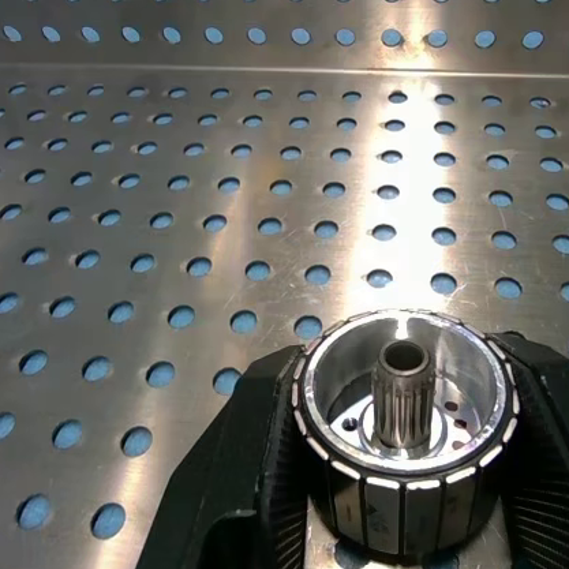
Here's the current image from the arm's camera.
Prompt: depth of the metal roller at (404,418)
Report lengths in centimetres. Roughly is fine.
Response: around 8cm

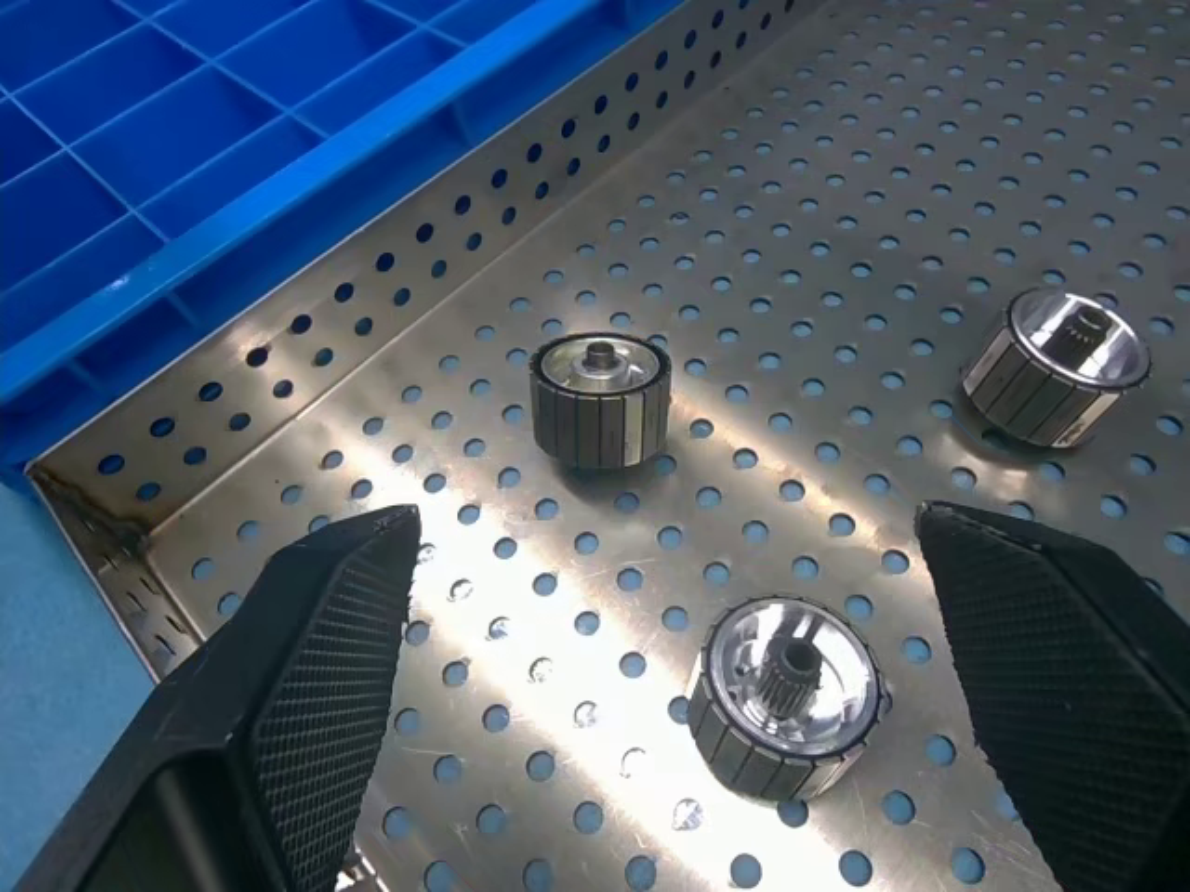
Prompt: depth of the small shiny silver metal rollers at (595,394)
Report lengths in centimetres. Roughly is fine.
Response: around 19cm

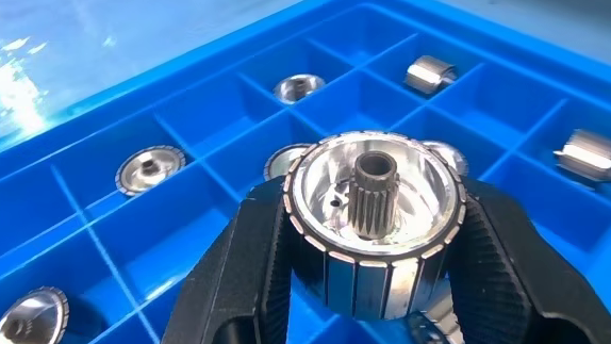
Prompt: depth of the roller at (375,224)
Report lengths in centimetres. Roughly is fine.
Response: around 8cm

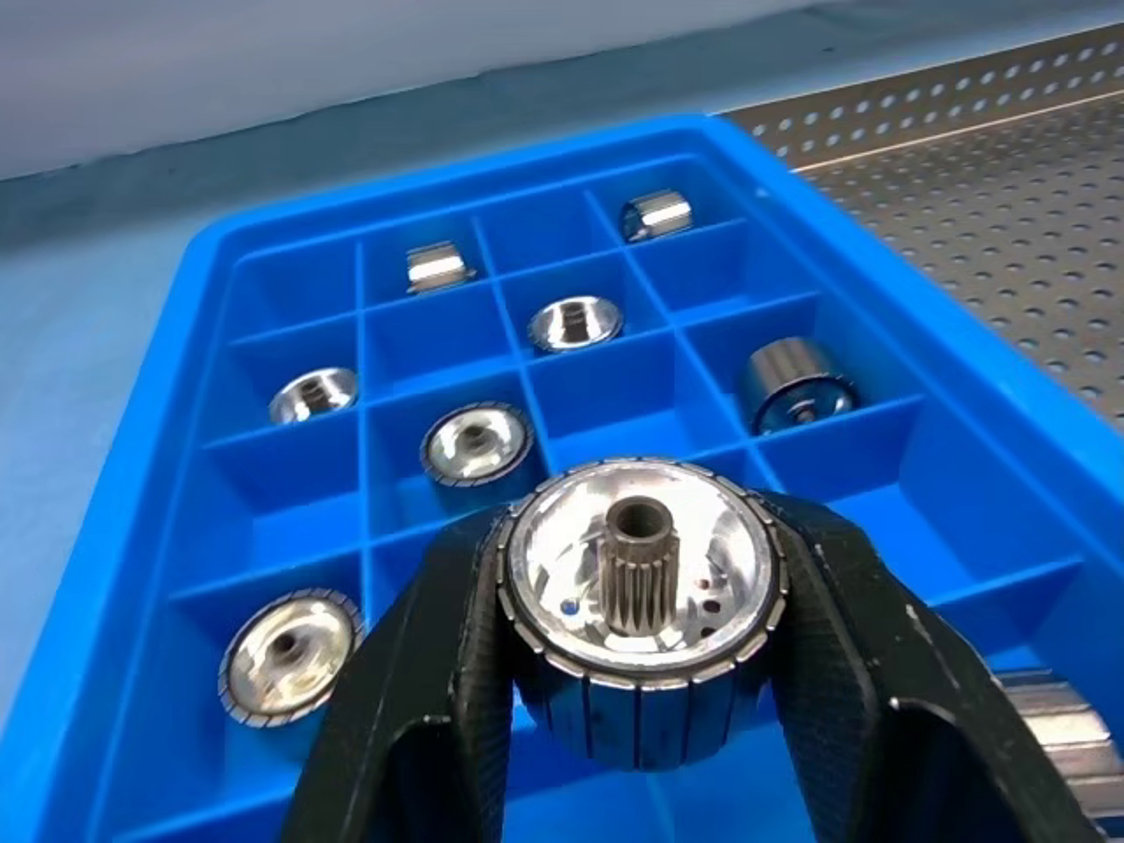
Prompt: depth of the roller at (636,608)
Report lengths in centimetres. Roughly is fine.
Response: around 8cm

